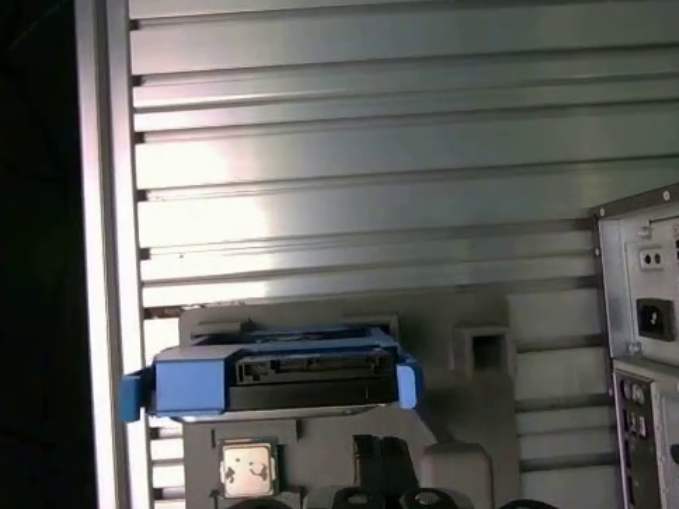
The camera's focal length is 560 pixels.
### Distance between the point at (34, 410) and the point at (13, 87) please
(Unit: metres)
approx 0.70 metres

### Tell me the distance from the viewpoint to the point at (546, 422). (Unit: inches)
Looks like 15 inches.

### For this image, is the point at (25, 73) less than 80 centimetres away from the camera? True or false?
False

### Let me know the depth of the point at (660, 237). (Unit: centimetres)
About 32 centimetres from the camera.

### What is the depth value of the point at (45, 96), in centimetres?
Roughly 121 centimetres from the viewpoint.

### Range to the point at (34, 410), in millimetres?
The point at (34, 410) sits about 1174 millimetres away.

